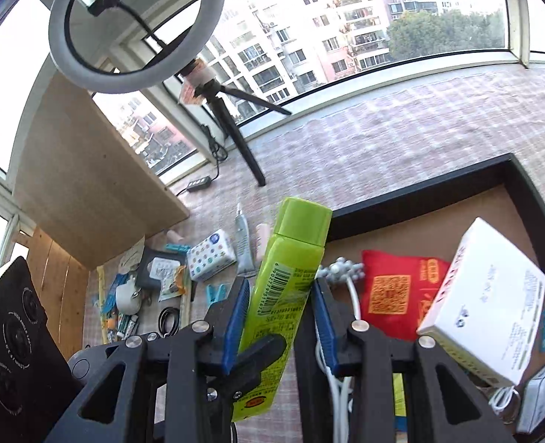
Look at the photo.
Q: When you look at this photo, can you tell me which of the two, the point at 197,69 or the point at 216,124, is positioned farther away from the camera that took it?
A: the point at 216,124
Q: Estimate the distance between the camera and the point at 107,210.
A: 41.3 centimetres
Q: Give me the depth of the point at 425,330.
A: 13.1 centimetres
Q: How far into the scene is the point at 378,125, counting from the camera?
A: 32.4 centimetres
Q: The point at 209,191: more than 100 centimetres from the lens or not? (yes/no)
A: no
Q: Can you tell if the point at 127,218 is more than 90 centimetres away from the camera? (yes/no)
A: no
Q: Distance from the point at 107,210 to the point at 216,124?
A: 30.8 centimetres
